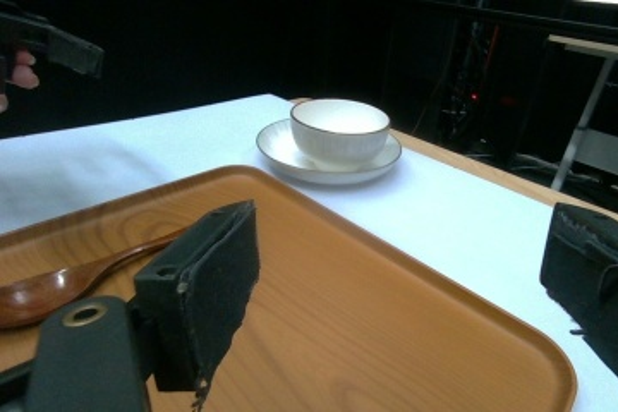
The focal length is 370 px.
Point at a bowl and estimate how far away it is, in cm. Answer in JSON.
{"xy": [352, 141], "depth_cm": 39.3}
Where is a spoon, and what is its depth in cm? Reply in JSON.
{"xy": [38, 294], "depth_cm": 24.3}
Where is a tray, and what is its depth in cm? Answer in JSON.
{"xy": [364, 337], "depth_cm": 25.3}
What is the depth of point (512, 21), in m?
1.017
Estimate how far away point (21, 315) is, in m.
0.230
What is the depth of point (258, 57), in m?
1.190
